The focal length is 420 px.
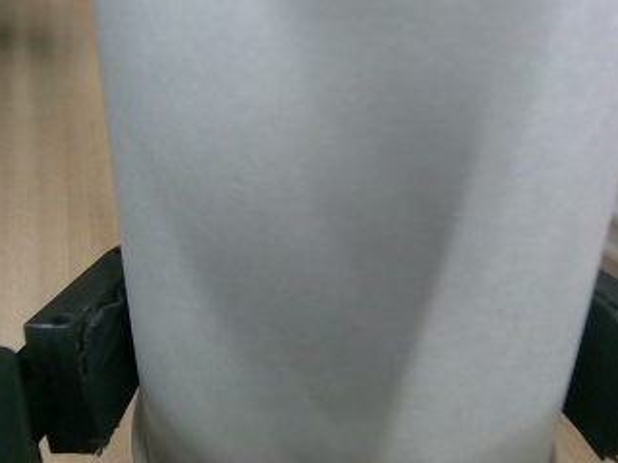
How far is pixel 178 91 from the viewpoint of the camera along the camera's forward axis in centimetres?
4.4

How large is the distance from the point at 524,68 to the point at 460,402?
41 millimetres

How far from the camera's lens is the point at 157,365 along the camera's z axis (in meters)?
0.064

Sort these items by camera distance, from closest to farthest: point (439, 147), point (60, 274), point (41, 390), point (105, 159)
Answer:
point (439, 147) < point (41, 390) < point (60, 274) < point (105, 159)

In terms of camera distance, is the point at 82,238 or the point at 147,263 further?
the point at 82,238

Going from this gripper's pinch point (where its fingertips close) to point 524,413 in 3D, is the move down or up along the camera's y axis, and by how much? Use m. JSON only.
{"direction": "down", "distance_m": 0.019}

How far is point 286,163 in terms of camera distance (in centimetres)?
4.4

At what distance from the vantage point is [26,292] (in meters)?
0.174

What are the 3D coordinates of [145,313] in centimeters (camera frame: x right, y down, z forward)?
(-2.4, 1.2, 6.1)

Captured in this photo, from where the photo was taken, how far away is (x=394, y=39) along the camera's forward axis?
0.128 feet

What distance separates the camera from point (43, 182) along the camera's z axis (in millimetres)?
203

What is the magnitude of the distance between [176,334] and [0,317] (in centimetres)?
15.5

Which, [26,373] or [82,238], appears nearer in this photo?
[26,373]

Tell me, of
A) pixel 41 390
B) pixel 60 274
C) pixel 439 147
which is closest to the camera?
pixel 439 147

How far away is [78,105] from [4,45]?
0.241 feet

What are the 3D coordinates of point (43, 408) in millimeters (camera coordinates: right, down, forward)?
(-41, 27, 63)

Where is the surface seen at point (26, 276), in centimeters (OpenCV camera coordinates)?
(-12.3, 2.0, 17.7)

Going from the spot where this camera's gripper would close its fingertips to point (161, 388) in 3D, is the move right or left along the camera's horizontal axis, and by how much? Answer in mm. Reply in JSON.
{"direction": "left", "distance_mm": 29}

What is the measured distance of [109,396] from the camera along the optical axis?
7.1 centimetres

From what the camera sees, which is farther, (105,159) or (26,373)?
(105,159)

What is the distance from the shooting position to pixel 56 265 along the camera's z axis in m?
0.182

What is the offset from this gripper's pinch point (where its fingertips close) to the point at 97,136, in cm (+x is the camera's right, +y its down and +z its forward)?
(-12.0, -5.8, 11.1)

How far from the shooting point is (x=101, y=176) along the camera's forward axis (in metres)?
0.210

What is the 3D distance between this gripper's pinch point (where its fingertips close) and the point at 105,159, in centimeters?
15.9

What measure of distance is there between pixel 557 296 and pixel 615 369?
0.090ft

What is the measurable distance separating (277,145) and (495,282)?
0.097 ft

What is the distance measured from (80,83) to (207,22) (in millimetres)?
246
